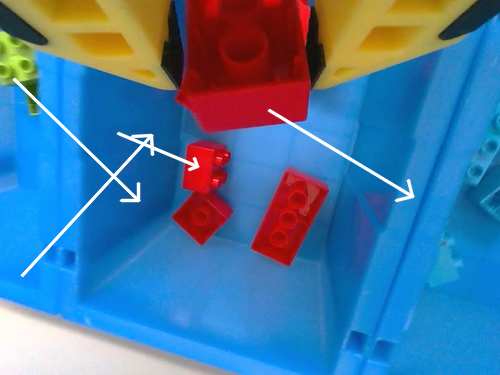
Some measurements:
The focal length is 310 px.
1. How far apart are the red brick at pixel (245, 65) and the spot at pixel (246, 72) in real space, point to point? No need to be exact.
2 mm or so.
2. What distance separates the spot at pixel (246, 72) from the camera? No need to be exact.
The camera is 79 mm from the spot at pixel (246, 72).
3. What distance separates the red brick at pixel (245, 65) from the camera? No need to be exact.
I'd estimate 78 mm.
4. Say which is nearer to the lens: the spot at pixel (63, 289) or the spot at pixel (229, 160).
The spot at pixel (63, 289), by the look of it.
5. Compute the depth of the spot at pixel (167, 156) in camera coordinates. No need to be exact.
It's roughly 219 mm from the lens.
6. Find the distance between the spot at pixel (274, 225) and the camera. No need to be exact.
About 217 mm.
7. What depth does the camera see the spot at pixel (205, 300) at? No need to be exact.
The camera is 174 mm from the spot at pixel (205, 300).
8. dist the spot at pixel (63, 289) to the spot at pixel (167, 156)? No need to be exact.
About 105 mm, straight-line.
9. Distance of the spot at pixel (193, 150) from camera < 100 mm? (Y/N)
N
